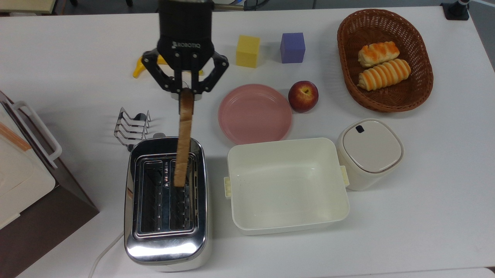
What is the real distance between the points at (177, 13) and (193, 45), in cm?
5.8
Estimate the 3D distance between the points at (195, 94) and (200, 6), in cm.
13.6
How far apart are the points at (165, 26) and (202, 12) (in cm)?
5.5
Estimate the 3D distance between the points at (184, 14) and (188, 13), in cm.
0.5
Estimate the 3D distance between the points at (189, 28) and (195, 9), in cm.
2.7
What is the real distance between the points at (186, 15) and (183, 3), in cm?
4.5
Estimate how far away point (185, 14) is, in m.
0.453
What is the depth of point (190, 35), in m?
0.468
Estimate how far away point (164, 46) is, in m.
0.496
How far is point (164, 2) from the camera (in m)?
0.462
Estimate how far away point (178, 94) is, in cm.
53.7
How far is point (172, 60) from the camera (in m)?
0.499
